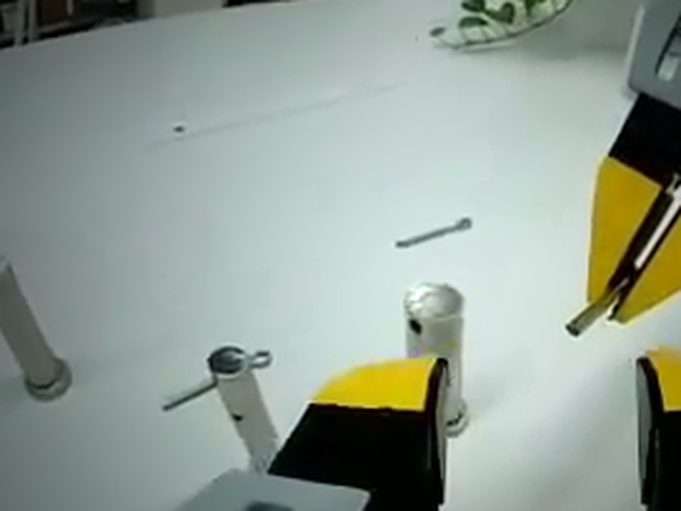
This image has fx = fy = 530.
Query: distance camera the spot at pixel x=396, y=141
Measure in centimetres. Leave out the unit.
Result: 43.4
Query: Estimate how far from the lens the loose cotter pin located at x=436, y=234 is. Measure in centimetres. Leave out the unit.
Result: 32.0
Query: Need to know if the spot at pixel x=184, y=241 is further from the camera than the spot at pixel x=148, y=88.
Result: nope
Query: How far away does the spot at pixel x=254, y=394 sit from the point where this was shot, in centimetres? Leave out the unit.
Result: 16.3
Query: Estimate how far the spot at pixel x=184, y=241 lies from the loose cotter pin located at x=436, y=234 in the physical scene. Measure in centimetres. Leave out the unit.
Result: 15.8
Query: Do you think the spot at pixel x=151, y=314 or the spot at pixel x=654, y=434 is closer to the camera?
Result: spot at pixel x=654, y=434
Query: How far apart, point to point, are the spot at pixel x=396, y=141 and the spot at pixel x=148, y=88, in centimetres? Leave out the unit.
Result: 31.8
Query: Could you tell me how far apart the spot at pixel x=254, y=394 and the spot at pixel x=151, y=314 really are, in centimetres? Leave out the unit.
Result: 13.0
